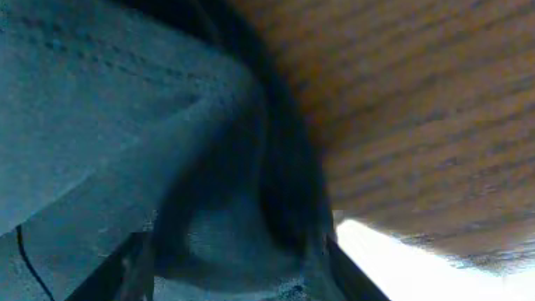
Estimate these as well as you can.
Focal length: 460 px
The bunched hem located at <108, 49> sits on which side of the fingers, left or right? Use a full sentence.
The bunched hem located at <108, 49> lies to the gripper's left.

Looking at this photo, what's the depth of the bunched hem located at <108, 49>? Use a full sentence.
Seen from the camera, the bunched hem located at <108, 49> lies at a depth of 7.7 centimetres.

